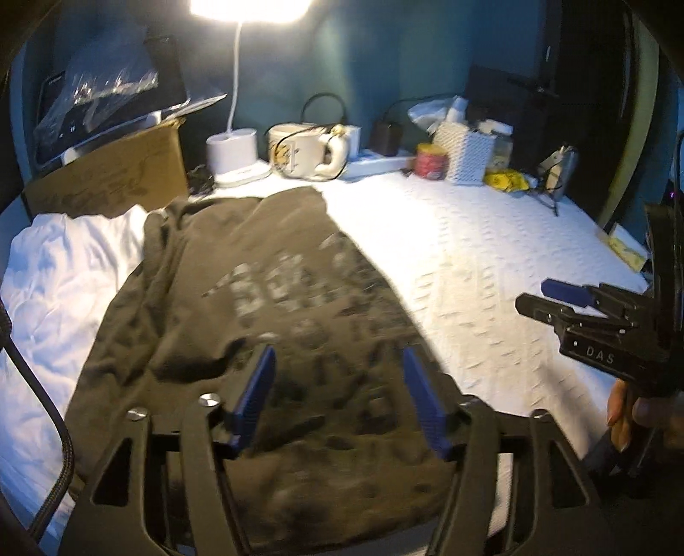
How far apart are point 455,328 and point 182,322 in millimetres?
222

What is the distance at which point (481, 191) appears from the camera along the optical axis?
17.97 inches

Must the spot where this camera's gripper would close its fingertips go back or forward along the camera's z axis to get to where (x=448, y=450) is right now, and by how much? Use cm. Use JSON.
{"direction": "back", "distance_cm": 7.2}

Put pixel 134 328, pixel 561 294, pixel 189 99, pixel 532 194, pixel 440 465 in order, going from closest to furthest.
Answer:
pixel 440 465 < pixel 134 328 < pixel 561 294 < pixel 189 99 < pixel 532 194

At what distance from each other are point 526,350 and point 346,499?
0.687 ft

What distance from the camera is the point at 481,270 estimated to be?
0.280 metres

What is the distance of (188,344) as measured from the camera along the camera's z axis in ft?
0.493

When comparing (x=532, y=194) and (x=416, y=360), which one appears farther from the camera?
(x=532, y=194)

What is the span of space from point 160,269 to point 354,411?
0.190m

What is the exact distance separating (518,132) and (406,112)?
438 millimetres

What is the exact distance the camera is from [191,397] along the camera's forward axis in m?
0.138

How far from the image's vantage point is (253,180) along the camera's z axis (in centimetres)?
39.7

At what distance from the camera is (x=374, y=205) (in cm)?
36.5

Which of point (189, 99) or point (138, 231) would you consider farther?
point (189, 99)

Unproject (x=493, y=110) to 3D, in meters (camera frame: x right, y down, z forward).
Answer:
(0.347, -0.388, 0.424)

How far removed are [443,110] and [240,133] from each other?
1.271 ft

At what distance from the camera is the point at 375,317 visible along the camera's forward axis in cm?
19.1

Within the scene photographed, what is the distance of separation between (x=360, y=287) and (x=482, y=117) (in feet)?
1.638

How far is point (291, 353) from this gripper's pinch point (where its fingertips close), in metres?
0.041

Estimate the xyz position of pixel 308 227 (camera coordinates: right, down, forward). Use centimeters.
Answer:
(-3.2, -5.5, 25.6)

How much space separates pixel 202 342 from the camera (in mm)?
154

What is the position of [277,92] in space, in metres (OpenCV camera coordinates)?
(-0.109, -0.329, 0.357)

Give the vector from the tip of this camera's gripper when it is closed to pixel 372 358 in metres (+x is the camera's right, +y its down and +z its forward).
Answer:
(0.021, 0.014, 0.034)

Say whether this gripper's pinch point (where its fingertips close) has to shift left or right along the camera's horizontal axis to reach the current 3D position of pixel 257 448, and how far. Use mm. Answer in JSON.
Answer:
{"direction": "left", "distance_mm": 48}

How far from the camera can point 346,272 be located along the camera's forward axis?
0.735 ft

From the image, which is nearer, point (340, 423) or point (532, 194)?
point (340, 423)

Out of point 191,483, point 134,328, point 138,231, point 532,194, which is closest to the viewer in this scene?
point 191,483
